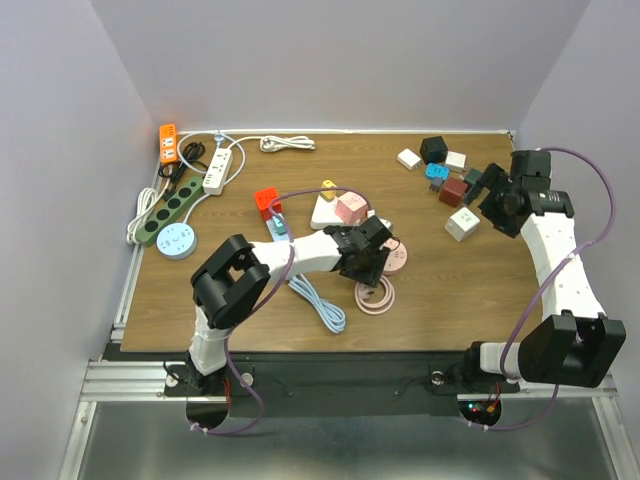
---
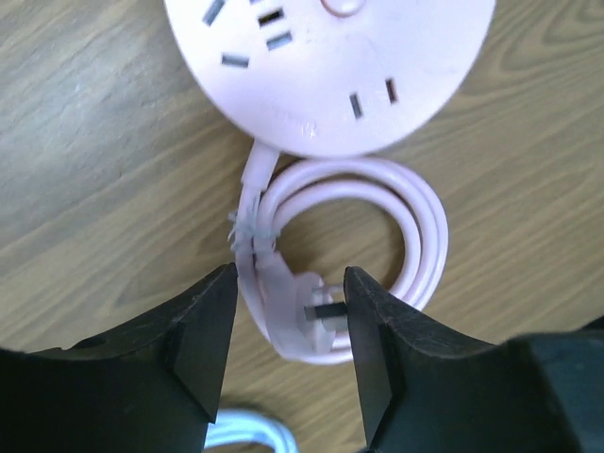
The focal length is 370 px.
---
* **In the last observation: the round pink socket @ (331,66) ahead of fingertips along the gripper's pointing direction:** 2.8 cm.
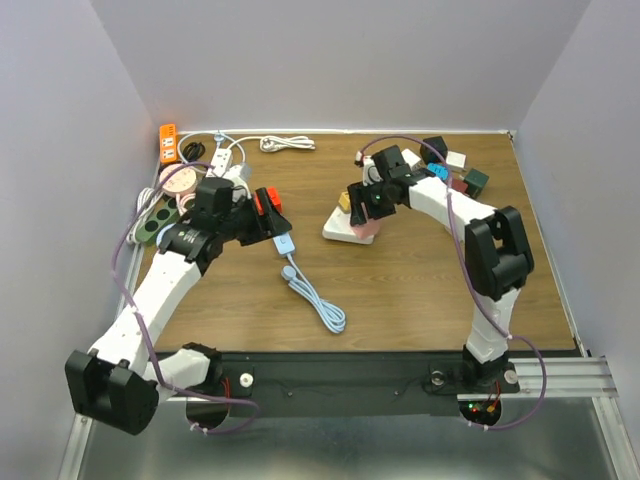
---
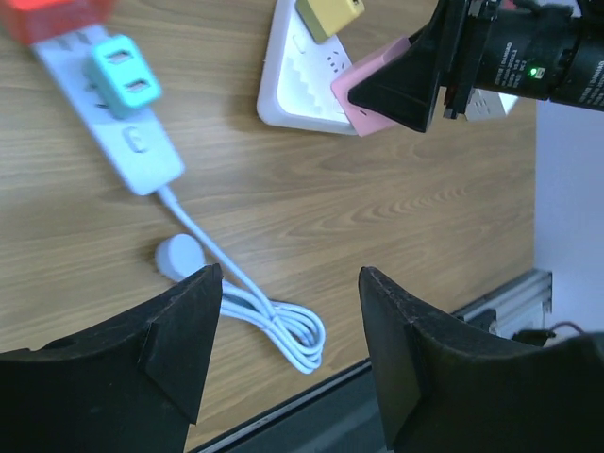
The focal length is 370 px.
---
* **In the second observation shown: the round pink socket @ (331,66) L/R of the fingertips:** Right.
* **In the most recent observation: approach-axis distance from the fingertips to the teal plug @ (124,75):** 12.9 cm.
